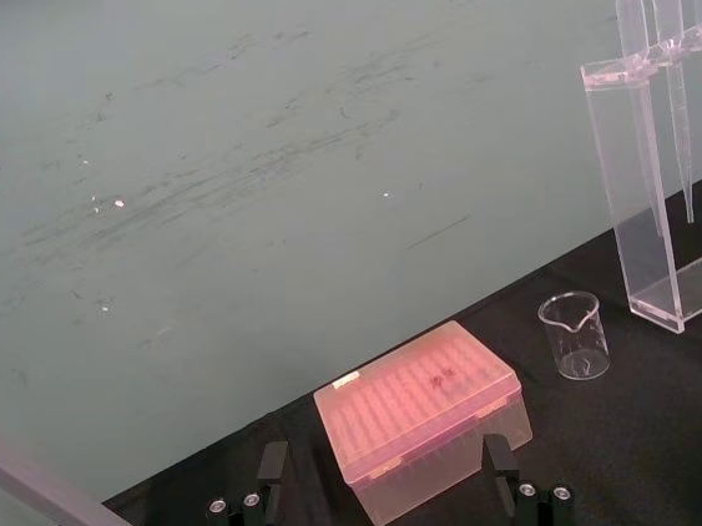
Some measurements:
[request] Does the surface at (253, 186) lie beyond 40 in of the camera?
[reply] No.
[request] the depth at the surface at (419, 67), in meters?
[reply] Depth: 0.636 m.
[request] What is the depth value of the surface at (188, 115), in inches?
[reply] 22.8 in, roughly.
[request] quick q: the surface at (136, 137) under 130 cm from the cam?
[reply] Yes.
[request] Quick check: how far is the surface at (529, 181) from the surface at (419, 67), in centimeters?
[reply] approx 23.9 cm
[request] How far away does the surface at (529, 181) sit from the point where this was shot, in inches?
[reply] It's roughly 28.7 in from the lens.
